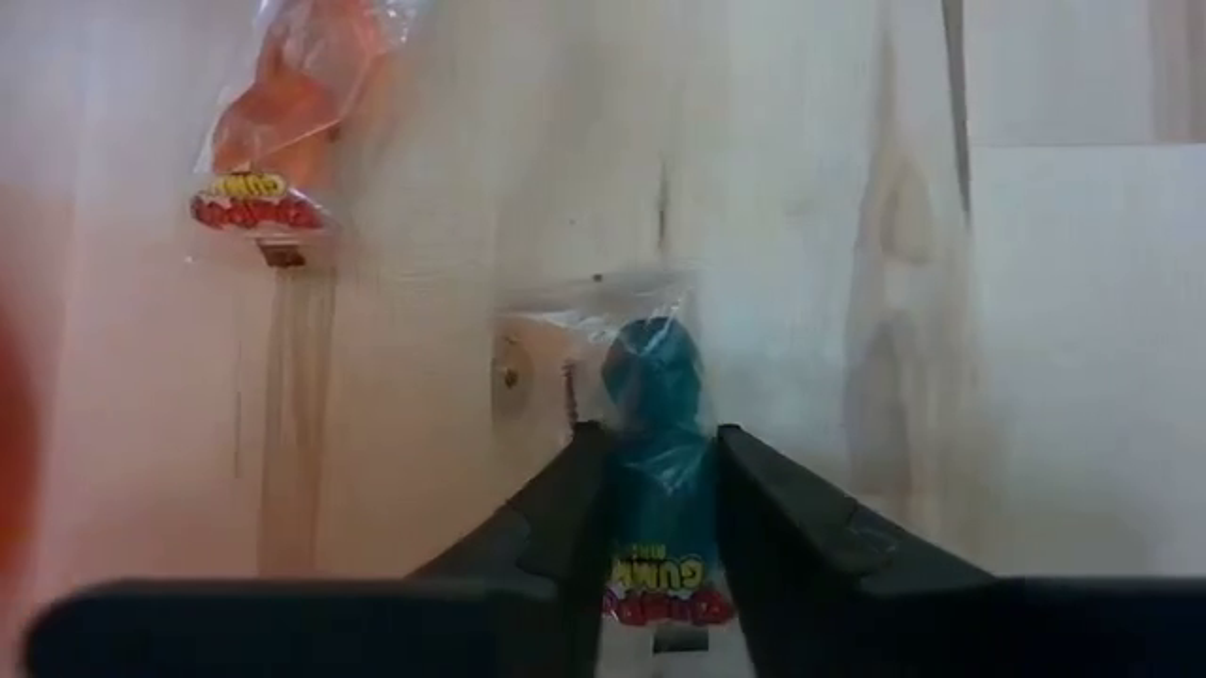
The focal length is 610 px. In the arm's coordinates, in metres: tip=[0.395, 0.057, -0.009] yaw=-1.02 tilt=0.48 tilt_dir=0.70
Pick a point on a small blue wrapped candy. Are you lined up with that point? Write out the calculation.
Small blue wrapped candy: pixel (656, 407)
Spot straight below the gripper: (664, 451)
Gap right in the picture ≈ -0.002 m
Gap up in the picture ≈ 0.007 m
Picture right, in the arm's axes = (cos(yaw), sin(yaw)) = (cos(-1.02), sin(-1.02)) = (0.523, -0.852)
Picture up, in the arm's axes = (-sin(yaw), cos(yaw)) = (0.852, 0.523)
Move = gap right * picture right + gap up * picture up = -0.002 * (0.523, -0.852) + 0.007 * (0.852, 0.523) = (0.005, 0.005) m
New position = tip + move = (0.395, 0.057) + (0.005, 0.005) = (0.400, 0.062) m
Length of the move = sqrt(0.005^2 + 0.005^2) = 0.007 m
Lined up (within 0.02 m)? 0.007 < 0.02, so yes
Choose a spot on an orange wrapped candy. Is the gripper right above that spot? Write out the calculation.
Orange wrapped candy: pixel (279, 130)
Spot straight below the gripper: (664, 451)
Gap right in the picture ≈ -0.072 m
Gap up in the picture ≈ 0.060 m
Picture right, in the arm's axes = (cos(yaw), sin(yaw)) = (cos(-1.02), sin(-1.02)) = (0.523, -0.852)
Picture up, in the arm's axes = (-sin(yaw), cos(yaw)) = (0.852, 0.523)
Move = gap right * picture right + gap up * picture up = -0.072 * (0.523, -0.852) + 0.060 * (0.852, 0.523) = (0.013, 0.093) m
New position = tip + move = (0.395, 0.057) + (0.013, 0.093) = (0.408, 0.150) m
Length of the move = sqrt(0.013^2 + 0.093^2) = 0.094 m
Lined up (within 0.02 m)? 0.094 >= 0.02, so no
